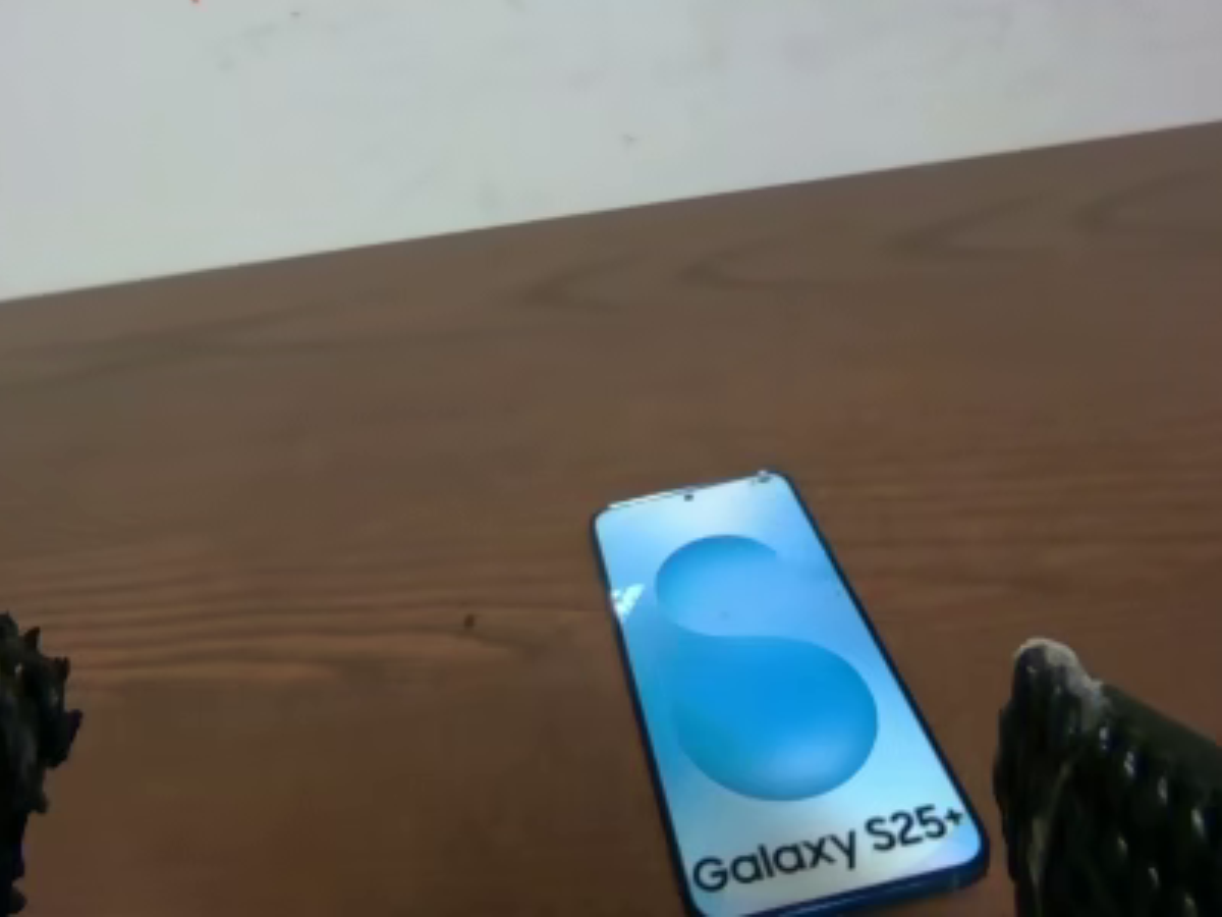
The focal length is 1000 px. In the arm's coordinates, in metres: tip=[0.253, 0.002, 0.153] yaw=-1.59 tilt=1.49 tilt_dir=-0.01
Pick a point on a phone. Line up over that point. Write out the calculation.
Phone: at (820, 820)
Going straight down, the gripper lands: below the image
Offset right in the image: about 0.047 m
Offset up in the image: about 0.091 m
Image right, in the arm's axes = (cos(yaw), sin(yaw)) = (cos(-1.59), sin(-1.59)) = (-0.019, -1.000)
Image up, in the arm's axes = (-sin(yaw), cos(yaw)) = (1.000, -0.019)
Move = offset right * image right + offset up * image up = 0.047 * (-0.019, -1.000) + 0.091 * (1.000, -0.019) = (0.090, -0.049) m
New position = tip + move = (0.253, 0.002) + (0.090, -0.049) = (0.343, -0.047) m
Distance to move = sqrt(0.090^2 + (-0.049)^2) = 0.102 m
Lined up to begin with (within 0.02 m)? 0.102 >= 0.02, so no
